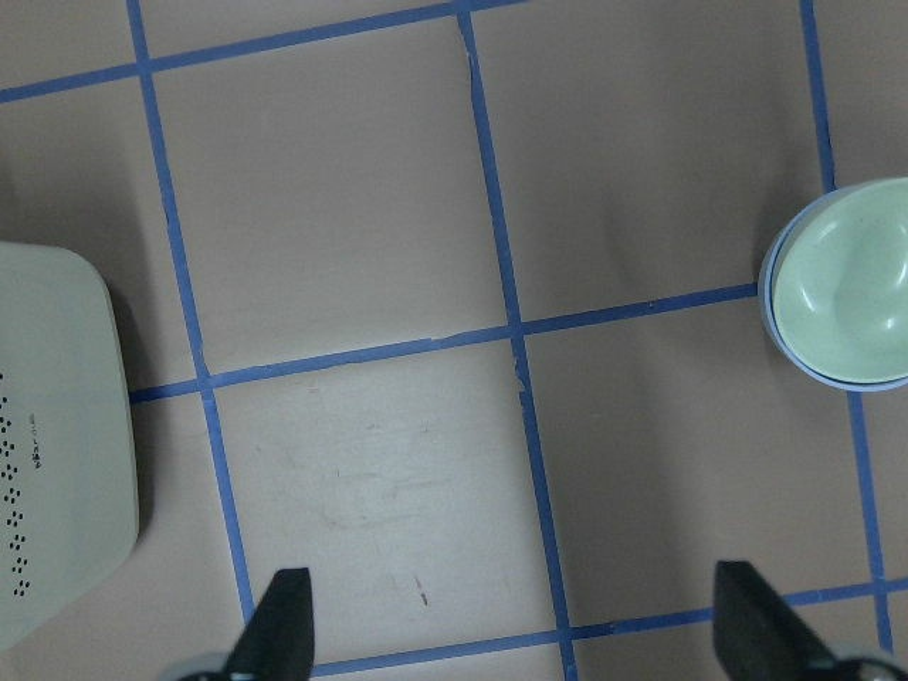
- What's the sideways correction so the jaws line up with the green bowl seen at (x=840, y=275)? Reply in plain English.
- The horizontal offset in the image from the tool tip to the green bowl is 23.5 cm to the right.
- Please estimate how far the green bowl lies ahead of the gripper tips along its pointing axis. Reply in plain English.
- To be level with the green bowl, the gripper must still advance 27.9 cm.
